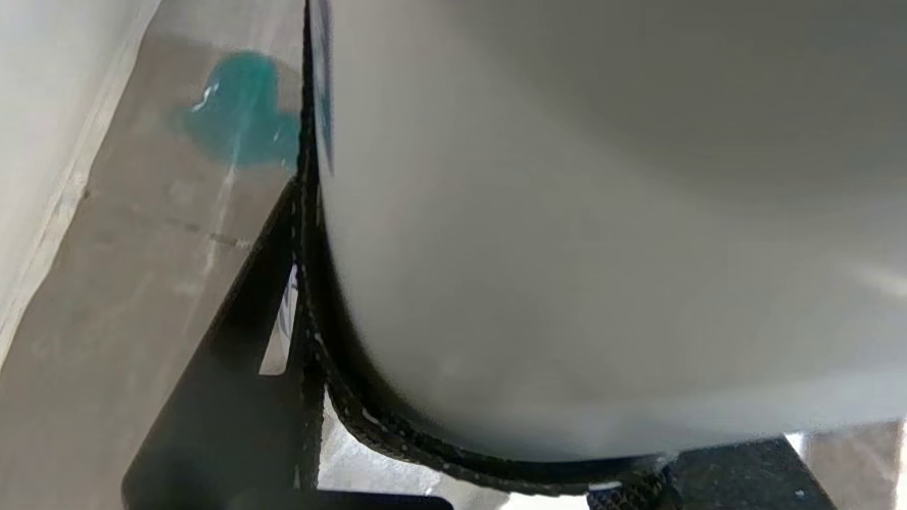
The estimated width of the teal puddle is 3.8cm.
